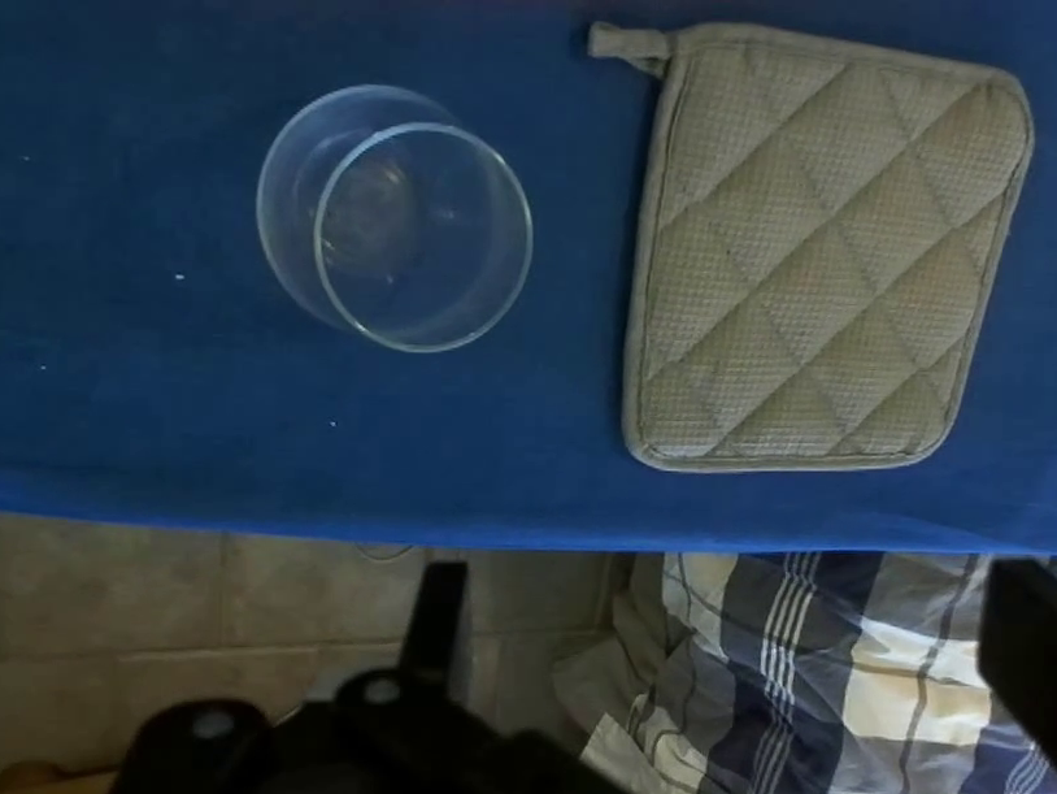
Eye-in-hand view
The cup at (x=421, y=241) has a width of 11 cm.
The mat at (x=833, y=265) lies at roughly 47 cm from the camera.
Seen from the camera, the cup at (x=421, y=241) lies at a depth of 40 cm.
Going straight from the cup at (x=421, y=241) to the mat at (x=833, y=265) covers 21 cm.
